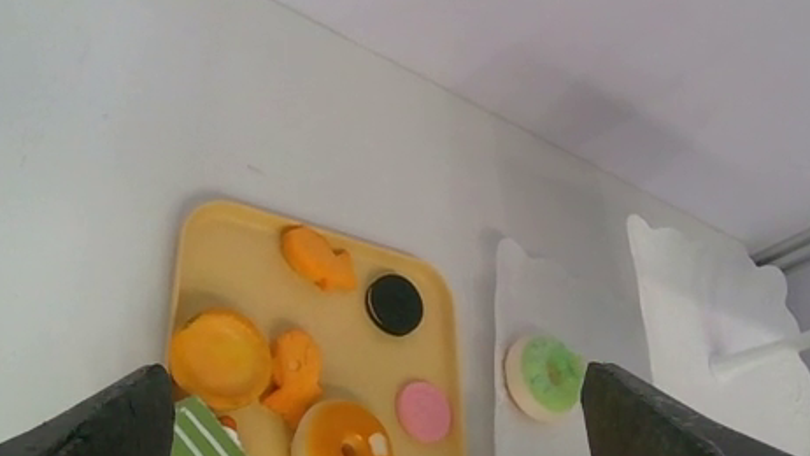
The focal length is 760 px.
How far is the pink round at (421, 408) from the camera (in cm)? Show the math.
Physical size ≈ 4.8 cm
Edges: (401, 388), (447, 434)
Size in the image = √((447 - 401)² + (434 - 388)²) = 65 px
Depth = focal length · physical size / size in the image = 760 · 4.8 / 65 = 56.1 cm
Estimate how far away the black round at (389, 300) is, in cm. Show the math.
Physical size ≈ 4.8 cm
Edges: (372, 283), (417, 327)
Size in the image = √((417 - 372)² + (327 - 283)²) = 63 px
Depth = focal length · physical size / size in the image = 760 · 4.8 / 63 = 57.9 cm
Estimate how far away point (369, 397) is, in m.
0.527
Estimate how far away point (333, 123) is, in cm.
62.1
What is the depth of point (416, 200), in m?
0.639
